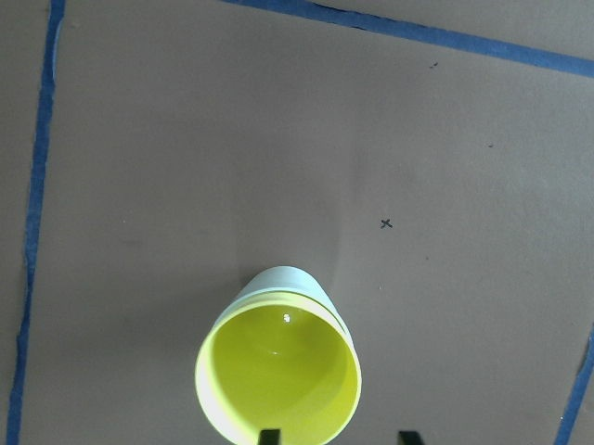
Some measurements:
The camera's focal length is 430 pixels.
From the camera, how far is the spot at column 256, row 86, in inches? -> The depth is 10.9 inches.
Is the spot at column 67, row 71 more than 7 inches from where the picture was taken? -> Yes
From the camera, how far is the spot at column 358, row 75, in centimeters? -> Roughly 27.6 centimeters.
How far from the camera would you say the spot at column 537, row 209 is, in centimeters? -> 29.0 centimeters or so.
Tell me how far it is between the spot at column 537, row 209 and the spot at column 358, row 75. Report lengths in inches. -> I get 5.9 inches.
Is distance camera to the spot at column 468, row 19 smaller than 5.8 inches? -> No
